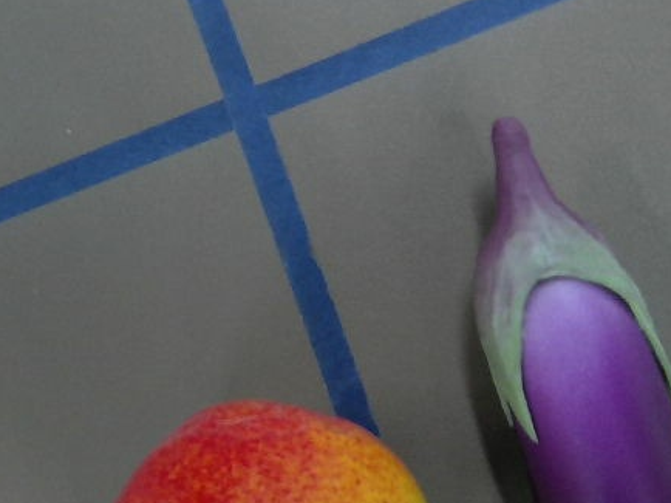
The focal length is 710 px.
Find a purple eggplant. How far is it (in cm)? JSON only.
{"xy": [611, 426], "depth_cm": 15.9}
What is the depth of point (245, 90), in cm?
20.9
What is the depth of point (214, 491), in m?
0.147
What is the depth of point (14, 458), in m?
0.211
